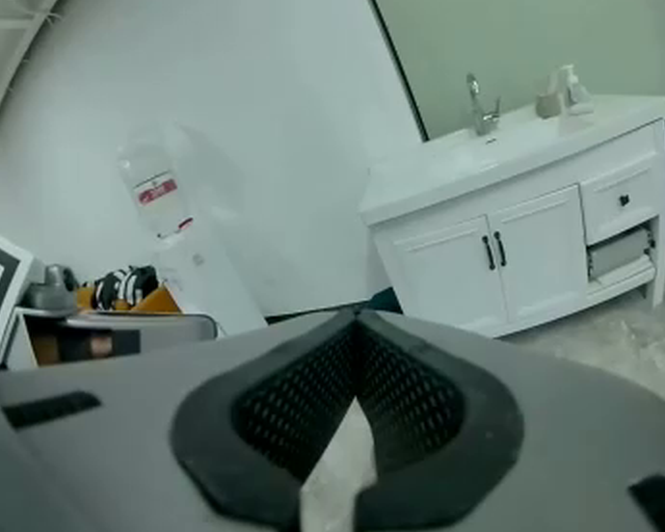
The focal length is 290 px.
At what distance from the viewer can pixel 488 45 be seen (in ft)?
3.033

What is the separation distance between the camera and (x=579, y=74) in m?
0.869

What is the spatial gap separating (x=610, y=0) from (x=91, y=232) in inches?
146.98

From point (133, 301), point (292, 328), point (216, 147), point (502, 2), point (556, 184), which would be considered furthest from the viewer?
point (133, 301)

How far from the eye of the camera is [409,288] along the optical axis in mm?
963

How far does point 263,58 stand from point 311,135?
0.434 m

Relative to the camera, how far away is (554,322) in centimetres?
105.4

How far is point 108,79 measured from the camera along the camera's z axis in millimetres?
1354

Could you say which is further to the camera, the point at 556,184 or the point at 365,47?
the point at 365,47

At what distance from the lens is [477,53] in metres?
0.959

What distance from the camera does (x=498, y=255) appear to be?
82.8cm

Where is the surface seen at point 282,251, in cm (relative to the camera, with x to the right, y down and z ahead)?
(-27.5, -7.4, 162.2)

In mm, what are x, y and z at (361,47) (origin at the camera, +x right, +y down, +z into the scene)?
(107, -887, 965)

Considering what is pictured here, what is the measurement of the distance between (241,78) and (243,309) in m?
1.217

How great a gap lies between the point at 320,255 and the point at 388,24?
3.951 feet

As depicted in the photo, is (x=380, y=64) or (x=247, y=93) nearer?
(x=380, y=64)

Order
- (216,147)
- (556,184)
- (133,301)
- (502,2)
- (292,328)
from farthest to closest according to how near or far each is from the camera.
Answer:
1. (133,301)
2. (216,147)
3. (502,2)
4. (556,184)
5. (292,328)

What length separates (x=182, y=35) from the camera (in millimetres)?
1118

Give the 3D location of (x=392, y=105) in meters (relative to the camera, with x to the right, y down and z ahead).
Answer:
(0.247, -0.662, 1.066)

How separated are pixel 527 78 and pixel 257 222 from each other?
1550mm

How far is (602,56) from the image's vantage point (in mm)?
786

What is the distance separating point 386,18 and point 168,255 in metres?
1.541

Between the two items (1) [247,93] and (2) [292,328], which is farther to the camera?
(1) [247,93]
